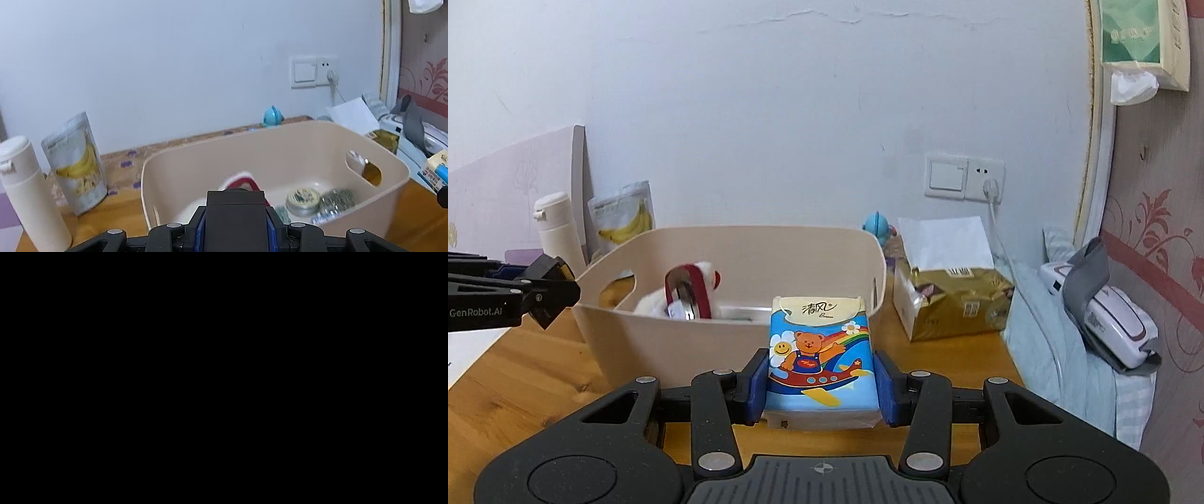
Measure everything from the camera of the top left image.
How wide does the round tin @ [301, 203] measure? (Unit: inches)
=> 1.9
